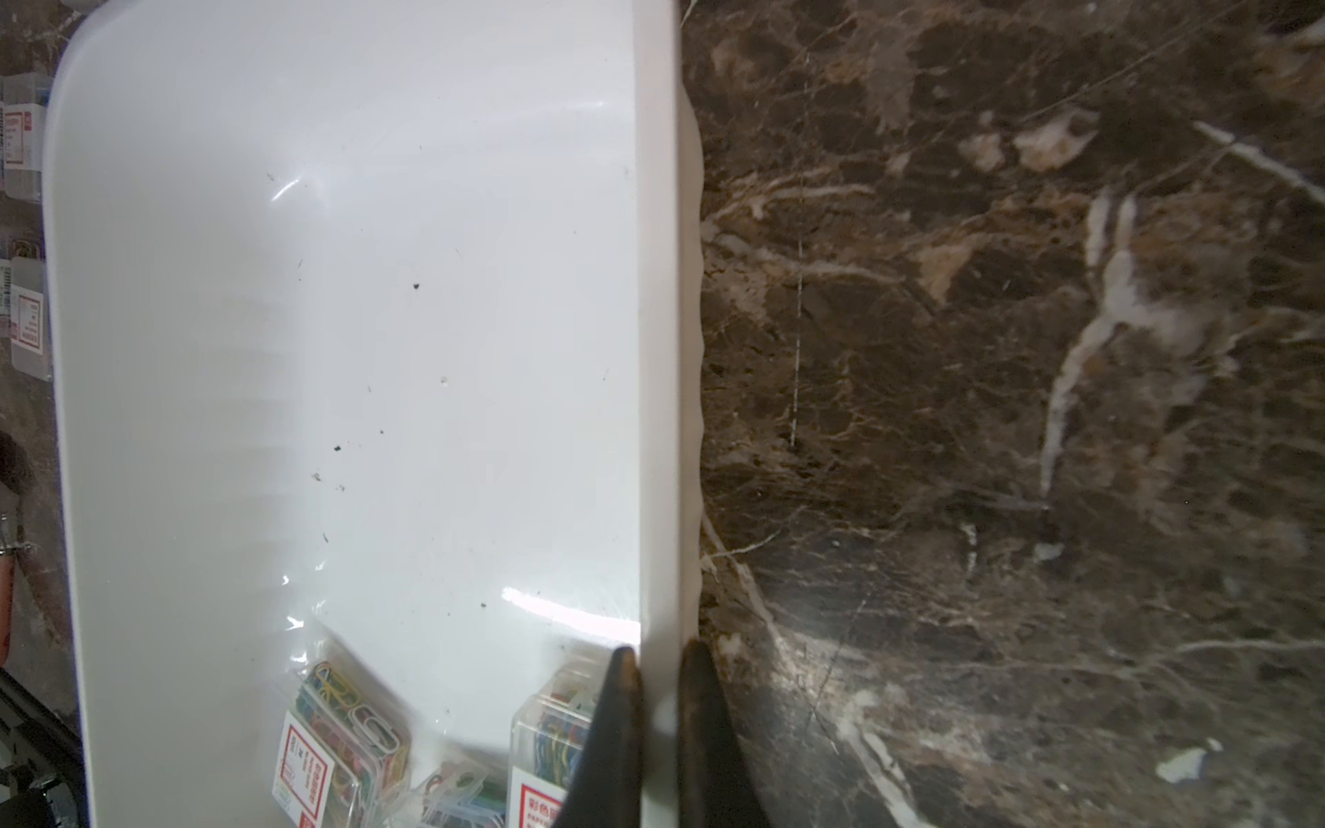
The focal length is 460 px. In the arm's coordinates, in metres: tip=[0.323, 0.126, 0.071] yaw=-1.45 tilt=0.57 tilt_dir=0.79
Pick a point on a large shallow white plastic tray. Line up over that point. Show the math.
Large shallow white plastic tray: at (375, 306)
Spot straight below the gripper: (733, 570)
Gap right in the picture ≈ -0.136 m
Gap up in the picture ≈ 0.085 m
Picture right, in the arm's axes = (cos(yaw), sin(yaw)) = (cos(-1.45), sin(-1.45)) = (0.121, -0.993)
Picture up, in the arm's axes = (-sin(yaw), cos(yaw)) = (0.993, 0.121)
Move = gap right · picture right + gap up · picture up = -0.136 · (0.121, -0.993) + 0.085 · (0.993, 0.121) = (0.068, 0.145) m
Target = tip + move = (0.323, 0.126) + (0.068, 0.145) = (0.391, 0.271) m
Distance to move = √(0.068² + 0.145²) = 0.160 m
Lined up before moving (within 0.02 m)? 0.160 ≥ 0.02, so no
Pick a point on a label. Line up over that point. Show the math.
Label: at (301, 789)
Spot straight below the gripper: (733, 570)
Gap right in the picture ≈ -0.169 m
Gap up in the picture ≈ -0.095 m
Picture right, in the arm's axes = (cos(yaw), sin(yaw)) = (cos(-1.45), sin(-1.45)) = (0.121, -0.993)
Picture up, in the arm's axes = (-sin(yaw), cos(yaw)) = (0.993, 0.121)
Move = gap right · picture right + gap up · picture up = -0.169 · (0.121, -0.993) + (-0.095) · (0.993, 0.121) = (-0.115, 0.156) m
Target = tip + move = (0.323, 0.126) + (-0.115, 0.156) = (0.208, 0.282) m
Distance to move = √((-0.115)² + 0.156²) = 0.194 m
Lined up before moving (within 0.02 m)? 0.194 ≥ 0.02, so no
